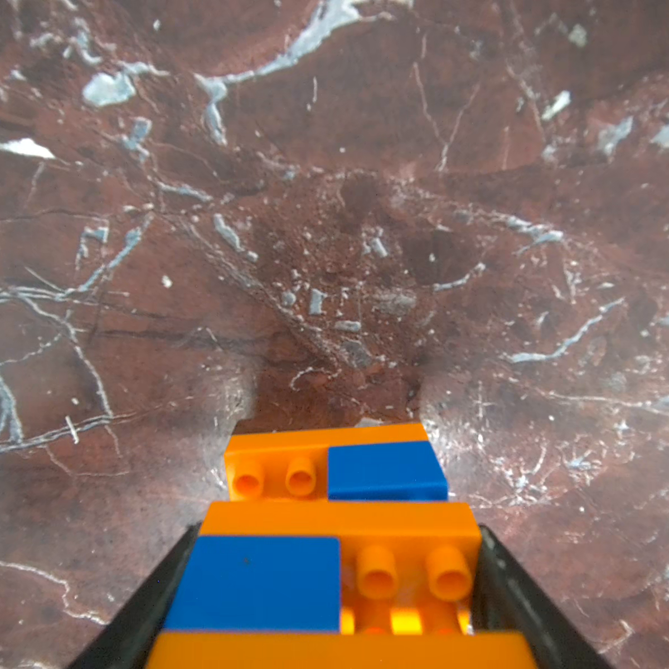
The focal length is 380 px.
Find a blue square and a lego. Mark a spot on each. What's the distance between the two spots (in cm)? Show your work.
Blue square: pixel (376, 472), depth ≈ 10.5 cm
Lego: pixel (257, 583), depth ≈ 7.5 cm
Gap in the image plane ≈ 2.9 cm
Depth gap = 10.5 − 7.5 = 3.0 cm
Straight-line distance = √(gap in the image plane² + depth gap²) = √(2.9² + 3.0²) = 4.2 cm
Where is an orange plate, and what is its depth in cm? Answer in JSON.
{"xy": [275, 463], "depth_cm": 11.4}
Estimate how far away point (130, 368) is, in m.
0.118
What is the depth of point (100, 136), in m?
0.100
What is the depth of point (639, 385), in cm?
12.2
